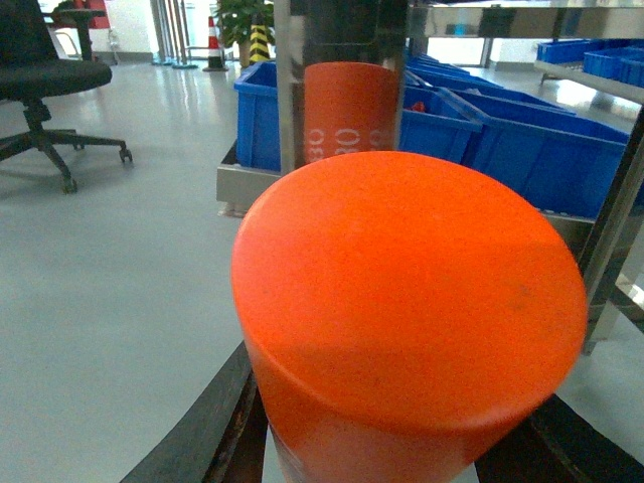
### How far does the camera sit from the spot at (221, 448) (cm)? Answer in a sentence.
Measured from the camera, the spot at (221, 448) is 6 centimetres away.

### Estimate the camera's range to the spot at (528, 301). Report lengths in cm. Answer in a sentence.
The spot at (528, 301) appears at a camera distance of 6 centimetres.

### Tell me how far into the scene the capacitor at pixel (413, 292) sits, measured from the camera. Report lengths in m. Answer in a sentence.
Along the camera's viewing axis, the capacitor at pixel (413, 292) is 0.06 metres out.

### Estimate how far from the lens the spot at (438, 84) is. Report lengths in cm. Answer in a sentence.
The spot at (438, 84) has a depth from the camera of 142 centimetres.

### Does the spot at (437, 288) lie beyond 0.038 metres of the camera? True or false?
True.

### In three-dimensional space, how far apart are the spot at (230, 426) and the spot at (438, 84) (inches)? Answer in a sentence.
The estimated distance from the spot at (438, 84) to the spot at (230, 426) is 60 inches.

